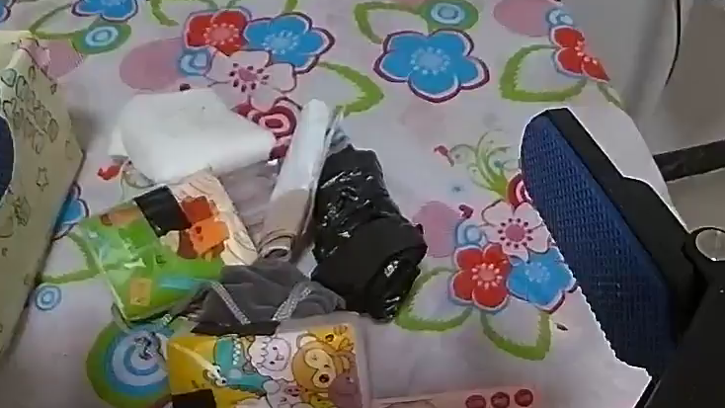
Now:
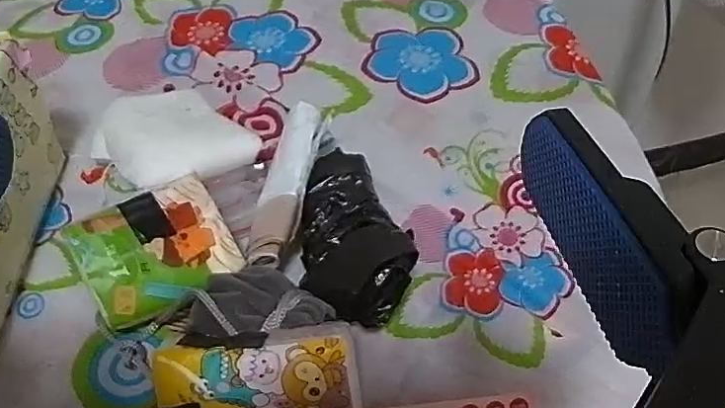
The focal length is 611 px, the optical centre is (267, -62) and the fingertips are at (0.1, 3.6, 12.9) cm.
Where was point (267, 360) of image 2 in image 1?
[277, 347]
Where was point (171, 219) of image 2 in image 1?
[186, 213]
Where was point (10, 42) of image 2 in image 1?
[30, 41]
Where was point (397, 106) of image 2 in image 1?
[409, 105]
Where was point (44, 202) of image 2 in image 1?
[62, 197]
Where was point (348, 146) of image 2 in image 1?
[359, 143]
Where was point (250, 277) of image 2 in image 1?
[262, 269]
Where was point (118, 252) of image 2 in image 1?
[134, 245]
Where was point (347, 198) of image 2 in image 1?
[358, 193]
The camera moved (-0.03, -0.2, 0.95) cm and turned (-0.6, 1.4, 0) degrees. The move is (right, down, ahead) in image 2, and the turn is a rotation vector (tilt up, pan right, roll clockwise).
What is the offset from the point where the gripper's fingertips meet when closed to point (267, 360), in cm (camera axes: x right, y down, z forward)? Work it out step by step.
In image 1: (277, 347)
Lens distortion: too large to triangulate
Depth by eye ≈ 17.6 cm
Right of the camera ≈ 0.0 cm
Down from the camera ≈ 14.8 cm
From the fingertips = (right, down, depth) − fingertips = (0.0, 14.8, 17.6) − (0.1, 3.6, 12.9) = (-0.1, 11.2, 4.7) cm
Between the fingers? no
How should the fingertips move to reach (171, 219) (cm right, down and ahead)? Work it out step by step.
In image 1: (186, 213)
Lens distortion: too large to triangulate
Depth by eye ≈ 25.9 cm
Right of the camera ≈ -4.4 cm
Down from the camera ≈ 13.0 cm
From the fingertips = (right, down, depth) − fingertips = (-4.4, 13.0, 25.9) − (0.1, 3.6, 12.9) = (-4.5, 9.4, 13.0) cm
Between the fingers? no
